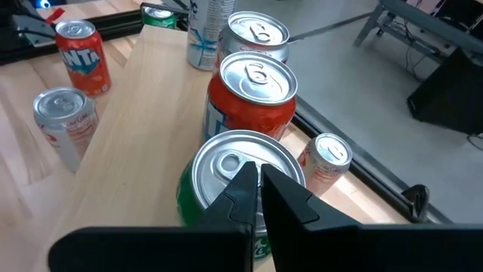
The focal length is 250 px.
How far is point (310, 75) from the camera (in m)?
2.160
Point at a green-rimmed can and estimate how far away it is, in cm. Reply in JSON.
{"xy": [237, 146], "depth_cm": 13.2}
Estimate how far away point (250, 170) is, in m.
0.096
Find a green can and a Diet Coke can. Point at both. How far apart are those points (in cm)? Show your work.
Green can: pixel (156, 17), depth ≈ 45.8 cm
Diet Coke can: pixel (324, 159), depth ≈ 32.9 cm
Offset in the image plane ≈ 36.9 cm
Depth offset = 45.8 - 32.9 = 12.9 cm
Total distance = √(offset in the image plane² + depth offset²) = √(36.9² + 12.9²) = 39.1 cm
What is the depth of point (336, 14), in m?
3.147
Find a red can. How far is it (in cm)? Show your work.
Pixel: (78, 37)
Opposite edges: (65, 64), (102, 49)
Apparent span = √((102 - 65)² + (64 - 49)²) = 40 px
True span ≈ 6.3 cm
Depth = focal length × true span / apparent span = 250 × 6.3 / 40 = 39.4 cm
